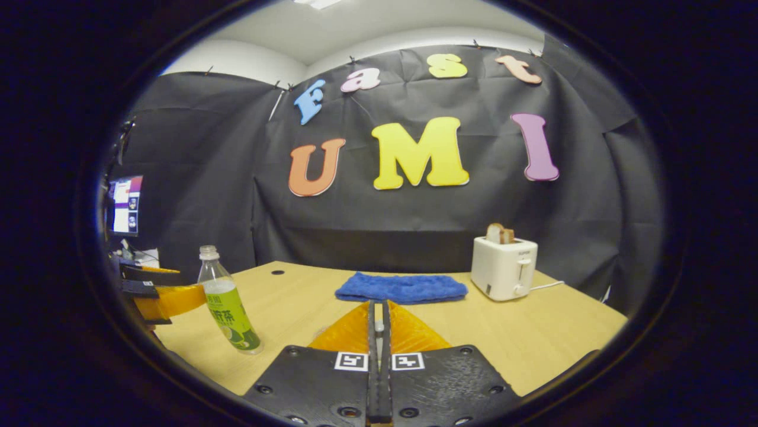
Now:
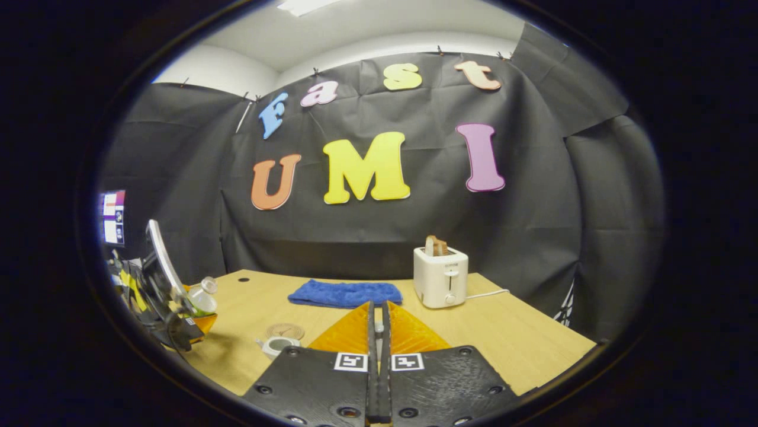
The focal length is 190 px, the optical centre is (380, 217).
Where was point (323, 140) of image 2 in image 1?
[370, 124]
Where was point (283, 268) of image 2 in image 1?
[325, 259]
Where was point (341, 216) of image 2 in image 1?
[393, 203]
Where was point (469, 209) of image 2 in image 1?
[526, 198]
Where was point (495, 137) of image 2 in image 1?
[547, 128]
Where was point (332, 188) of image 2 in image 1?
[383, 172]
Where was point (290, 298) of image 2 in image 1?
[338, 293]
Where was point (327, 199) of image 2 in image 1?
[377, 184]
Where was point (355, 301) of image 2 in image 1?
[416, 296]
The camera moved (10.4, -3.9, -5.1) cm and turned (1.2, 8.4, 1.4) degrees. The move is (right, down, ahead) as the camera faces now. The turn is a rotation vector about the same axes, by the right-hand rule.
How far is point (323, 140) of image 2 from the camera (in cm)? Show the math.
Match in image 1: (370, 124)
Lens distortion: too large to triangulate
Estimated depth ≈ 79.2 cm
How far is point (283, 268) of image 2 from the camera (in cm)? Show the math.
Match in image 1: (325, 259)
Lens distortion: too large to triangulate
Estimated depth ≈ 78.1 cm
